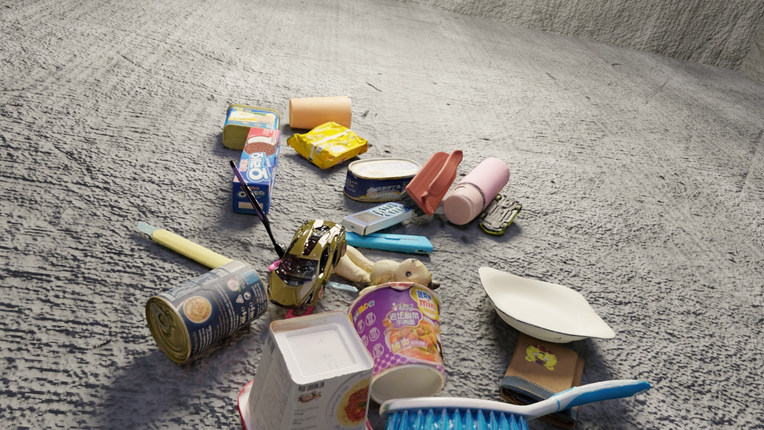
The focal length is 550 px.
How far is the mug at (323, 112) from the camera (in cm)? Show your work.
Edge pixels: (289, 114), (351, 111)
Actual size ≈ 13.0 cm
Size in the image = √((351 - 289)² + (114 - 111)²) = 62 px
Distance = focal length × actual size / size in the image = 550 × 13.0 / 62 = 115.3 cm
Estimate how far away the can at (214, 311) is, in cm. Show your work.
Edge pixels: (153, 338), (259, 276)
Actual size ≈ 13.6 cm
Size in the image = √((259 - 153)² + (338 - 276)²) = 123 px
Distance = focal length × actual size / size in the image = 550 × 13.6 / 123 = 60.8 cm
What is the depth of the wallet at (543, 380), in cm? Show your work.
Edge pixels: (501, 379), (578, 409)
Actual size ≈ 9.8 cm
Size in the image = √((578 - 501)² + (409 - 379)²) = 83 px
Distance = focal length × actual size / size in the image = 550 × 9.8 / 83 = 64.9 cm
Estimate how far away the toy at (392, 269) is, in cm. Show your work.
Edge pixels: (337, 265), (439, 285)
Actual size ≈ 14.0 cm
Size in the image = √((439 - 337)² + (285 - 265)²) = 104 px
Distance = focal length × actual size / size in the image = 550 × 14.0 / 104 = 74.0 cm
